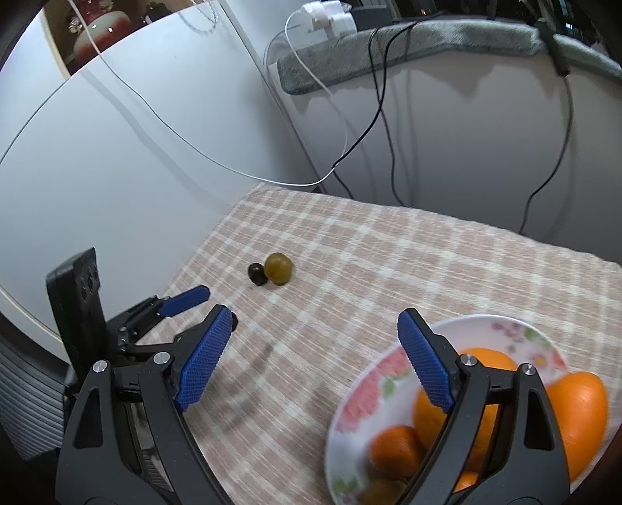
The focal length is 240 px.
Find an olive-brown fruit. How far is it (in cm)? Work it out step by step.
Pixel: (277, 267)
Edge pixels: (266, 258), (290, 277)
Size in pixels = √((290 − 266)² + (277 − 258)²) = 31 px
Physical size ≈ 3.4 cm
Depth = focal length × physical size ÷ size in pixels = 240 × 3.4 ÷ 31 = 26.3 cm
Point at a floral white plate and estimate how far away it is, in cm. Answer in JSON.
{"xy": [379, 402], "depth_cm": 13.6}
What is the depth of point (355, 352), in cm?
18.9
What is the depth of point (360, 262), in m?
0.245
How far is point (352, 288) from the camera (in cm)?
23.2
